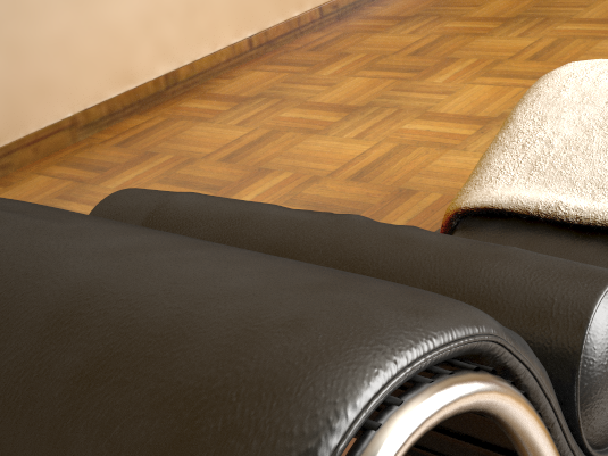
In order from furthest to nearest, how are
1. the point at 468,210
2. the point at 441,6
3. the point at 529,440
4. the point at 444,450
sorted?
the point at 441,6, the point at 468,210, the point at 444,450, the point at 529,440

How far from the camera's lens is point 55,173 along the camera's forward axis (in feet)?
11.0

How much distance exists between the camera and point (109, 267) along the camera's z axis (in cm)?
66

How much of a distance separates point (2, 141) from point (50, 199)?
402 millimetres

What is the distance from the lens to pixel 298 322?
548mm

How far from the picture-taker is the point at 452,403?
0.53m

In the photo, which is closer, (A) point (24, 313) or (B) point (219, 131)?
(A) point (24, 313)

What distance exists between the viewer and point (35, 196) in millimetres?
3182

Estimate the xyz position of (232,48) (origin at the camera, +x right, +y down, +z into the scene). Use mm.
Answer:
(-296, -732, 4088)

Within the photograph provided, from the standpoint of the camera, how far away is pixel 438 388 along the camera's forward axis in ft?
1.74

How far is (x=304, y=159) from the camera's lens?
9.89ft

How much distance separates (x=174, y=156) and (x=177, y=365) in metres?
2.76

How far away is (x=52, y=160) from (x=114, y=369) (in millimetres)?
3009

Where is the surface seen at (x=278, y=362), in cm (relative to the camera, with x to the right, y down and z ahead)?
(-1, 7, 52)

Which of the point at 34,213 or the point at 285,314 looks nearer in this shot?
the point at 285,314

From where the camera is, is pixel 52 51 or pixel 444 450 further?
pixel 52 51

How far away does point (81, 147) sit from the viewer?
3543mm

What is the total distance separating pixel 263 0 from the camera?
4.19m

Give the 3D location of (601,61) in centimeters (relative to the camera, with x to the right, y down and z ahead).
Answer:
(53, -29, 175)

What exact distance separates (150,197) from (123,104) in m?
2.78

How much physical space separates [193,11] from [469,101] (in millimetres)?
1287

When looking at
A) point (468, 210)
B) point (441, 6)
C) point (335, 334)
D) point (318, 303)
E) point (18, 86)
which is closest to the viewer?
point (335, 334)

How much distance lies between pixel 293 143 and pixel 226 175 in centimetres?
26
